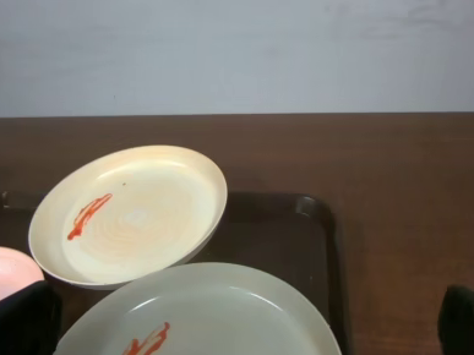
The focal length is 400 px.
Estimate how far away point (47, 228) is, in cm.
37.3
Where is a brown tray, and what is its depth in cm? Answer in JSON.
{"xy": [277, 236], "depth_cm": 37.3}
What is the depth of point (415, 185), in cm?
43.1
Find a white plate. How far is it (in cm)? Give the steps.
Position in the image: (219, 323)
Edges: (77, 321), (325, 321)
Size in the image = 325 - 77 = 248 px
Real size ≈ 17.1 cm
Distance = focal length * real size / size in the image = 400 * 17.1 / 248 = 27.6 cm
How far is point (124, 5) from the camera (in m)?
0.587
